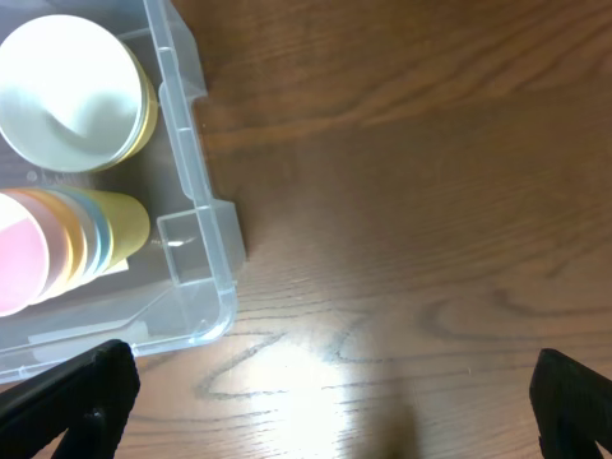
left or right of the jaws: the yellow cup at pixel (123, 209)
left
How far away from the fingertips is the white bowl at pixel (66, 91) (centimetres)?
approx. 38.5 cm
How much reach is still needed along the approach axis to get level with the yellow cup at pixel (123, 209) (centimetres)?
approx. 24.9 cm
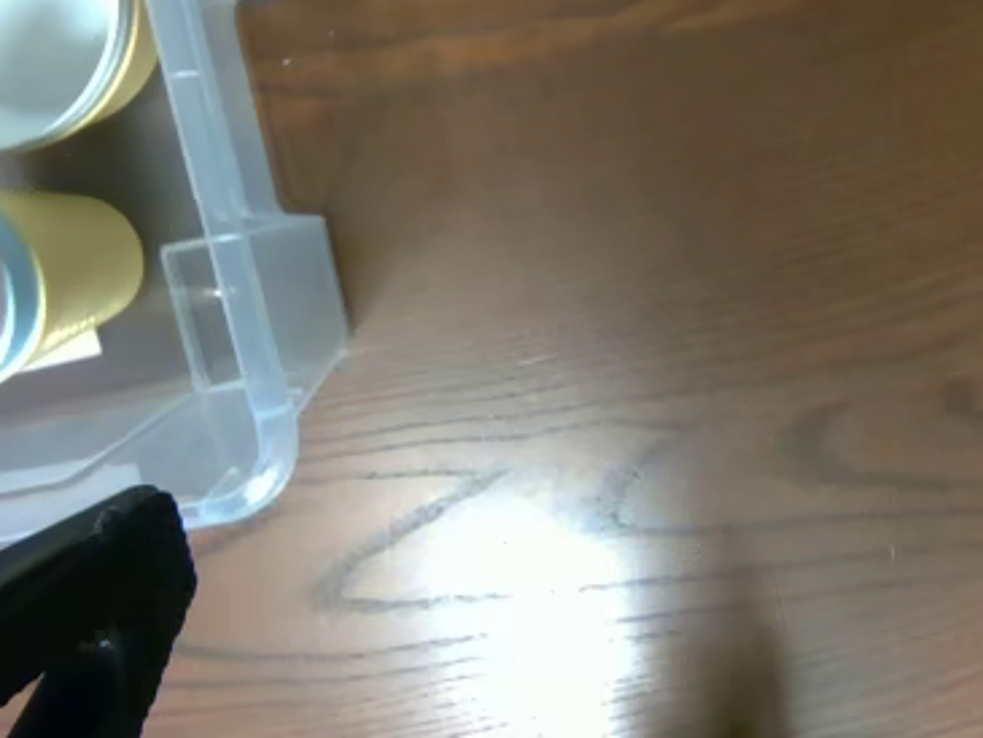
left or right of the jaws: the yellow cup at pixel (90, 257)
left
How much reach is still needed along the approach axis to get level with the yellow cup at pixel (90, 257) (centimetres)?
approx. 24.1 cm
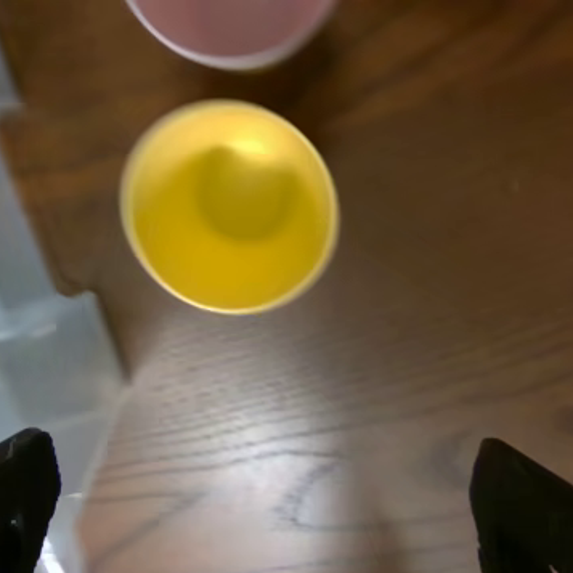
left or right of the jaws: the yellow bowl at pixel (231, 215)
left
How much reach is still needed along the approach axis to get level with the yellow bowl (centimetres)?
approx. 18.2 cm
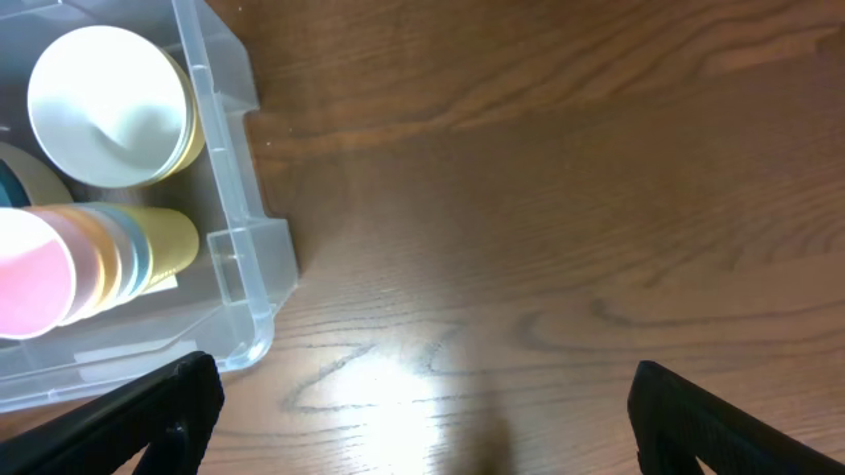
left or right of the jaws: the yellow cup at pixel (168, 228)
left
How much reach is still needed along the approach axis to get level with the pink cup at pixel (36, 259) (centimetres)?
approx. 14.1 cm
